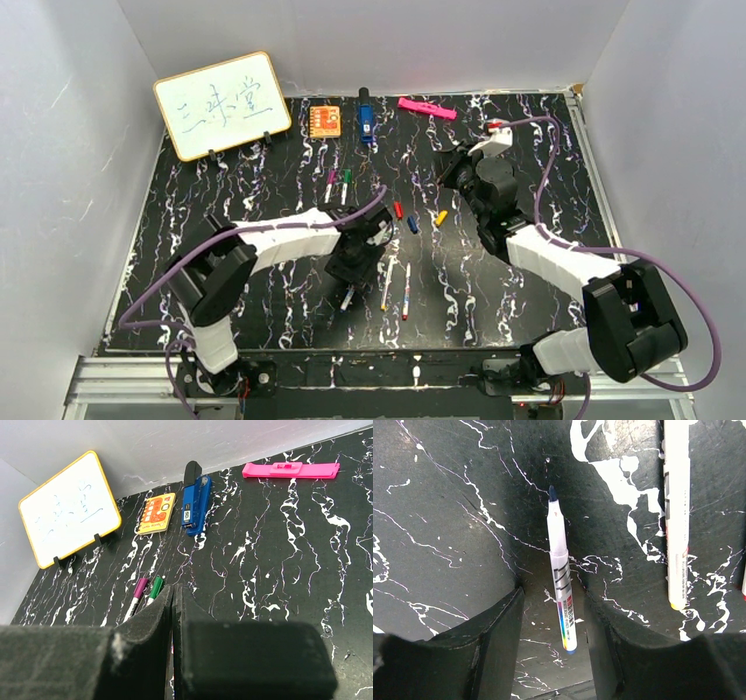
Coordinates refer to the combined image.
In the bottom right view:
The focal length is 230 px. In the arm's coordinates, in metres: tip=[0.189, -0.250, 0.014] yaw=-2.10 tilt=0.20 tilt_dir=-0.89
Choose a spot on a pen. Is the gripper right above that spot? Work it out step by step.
Pen: pixel (561, 595)
Spot straight below the gripper: (552, 590)
Offset right in the picture ≈ 0.005 m
Offset up in the picture ≈ 0.007 m (measured parallel to the ground, though from here the point appears below the landing spot)
Picture right, in the arm's axes = (cos(yaw), sin(yaw)) = (cos(-2.10), sin(-2.10)) = (-0.505, -0.863)
Picture up, in the arm's axes = (-sin(yaw), cos(yaw)) = (0.863, -0.505)
Move = offset right × picture right + offset up × picture up = 0.005 × (-0.505, -0.863) + 0.007 × (0.863, -0.505) = (0.004, -0.008) m
Goal = tip + move = (0.189, -0.250) + (0.004, -0.008) = (0.193, -0.258) m
Length of the move = √(0.004² + (-0.008)²) = 0.009 m
Lined up (within 0.02 m)? 0.009 < 0.02, so yes
